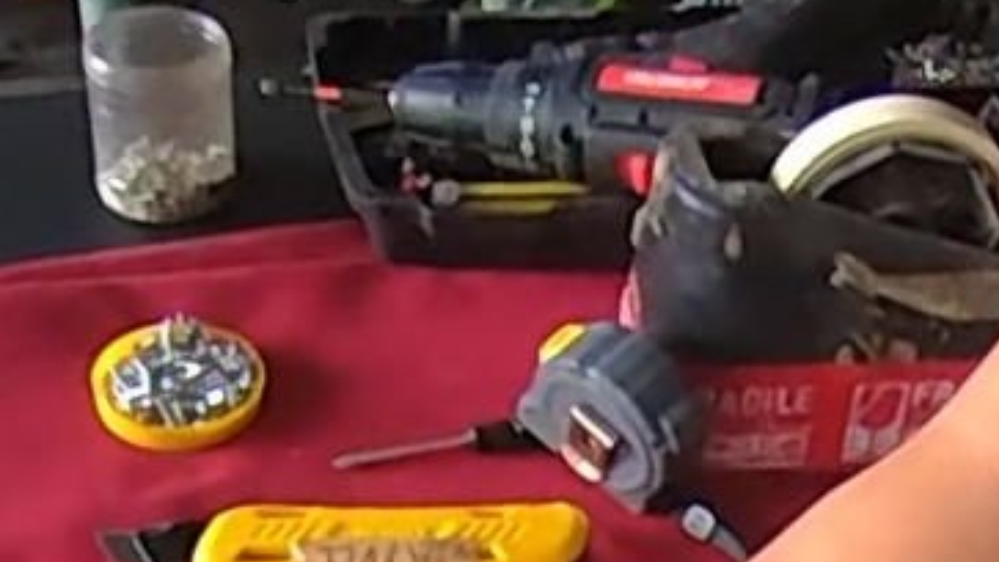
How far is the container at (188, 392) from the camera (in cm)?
57.0
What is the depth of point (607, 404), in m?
0.527
